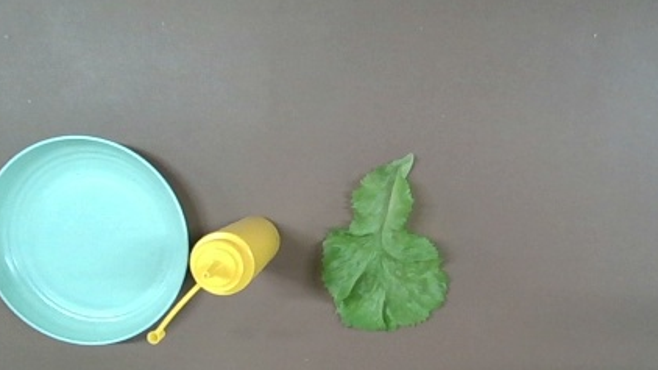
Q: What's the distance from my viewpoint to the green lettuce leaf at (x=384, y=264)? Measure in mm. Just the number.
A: 572
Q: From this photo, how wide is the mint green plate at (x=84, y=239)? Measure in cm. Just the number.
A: 19.8
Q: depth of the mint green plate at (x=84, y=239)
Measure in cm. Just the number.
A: 58.3
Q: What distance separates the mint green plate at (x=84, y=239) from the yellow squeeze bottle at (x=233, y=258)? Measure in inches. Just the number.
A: 9.3
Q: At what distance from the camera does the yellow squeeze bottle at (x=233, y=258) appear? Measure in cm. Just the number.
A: 43.3
